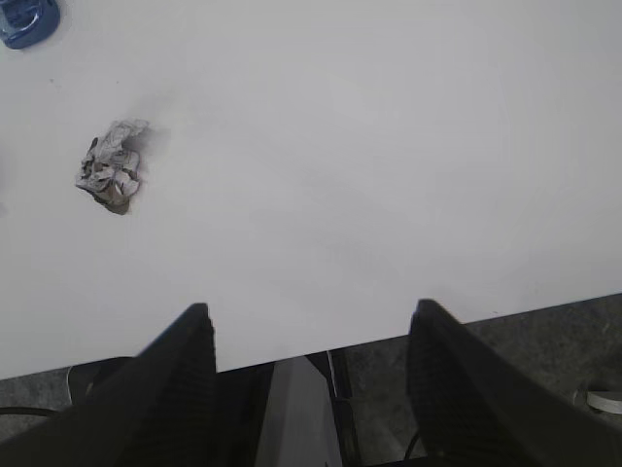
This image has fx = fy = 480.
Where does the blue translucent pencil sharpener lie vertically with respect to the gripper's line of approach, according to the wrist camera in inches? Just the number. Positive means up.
2.3
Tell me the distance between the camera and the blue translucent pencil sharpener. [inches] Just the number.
12.0
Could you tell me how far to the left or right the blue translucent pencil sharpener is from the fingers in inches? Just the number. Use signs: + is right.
-6.8
